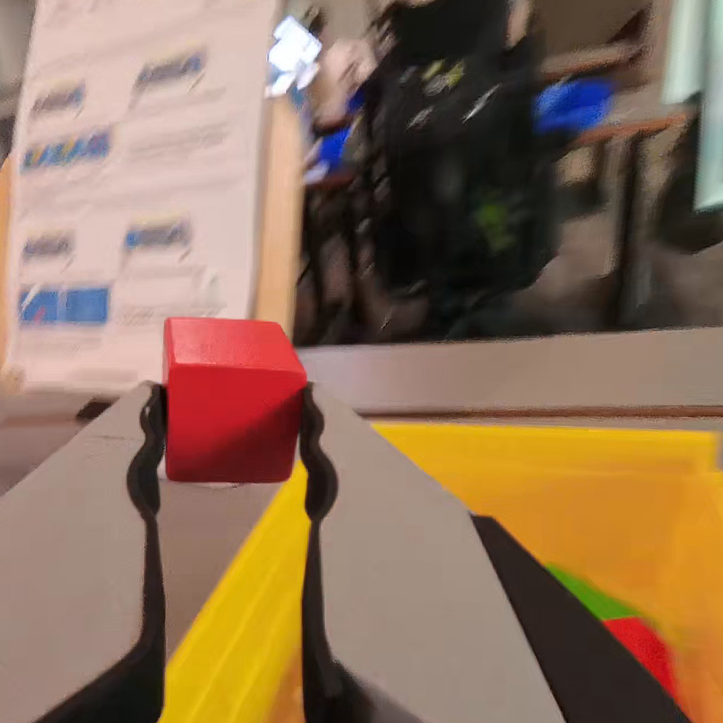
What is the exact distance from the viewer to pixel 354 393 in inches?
26.73

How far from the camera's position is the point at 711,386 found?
1.966 feet

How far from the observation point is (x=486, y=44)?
176.8cm

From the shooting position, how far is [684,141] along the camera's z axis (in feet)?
7.238

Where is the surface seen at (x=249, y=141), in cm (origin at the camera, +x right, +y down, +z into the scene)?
(-9.1, -16.1, 47.9)

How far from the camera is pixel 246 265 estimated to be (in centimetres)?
47.0

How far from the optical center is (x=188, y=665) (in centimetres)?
24.4

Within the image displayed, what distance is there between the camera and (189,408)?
12.5 cm

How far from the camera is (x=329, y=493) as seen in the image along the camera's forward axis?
0.099 m

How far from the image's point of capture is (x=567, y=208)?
13.577 ft
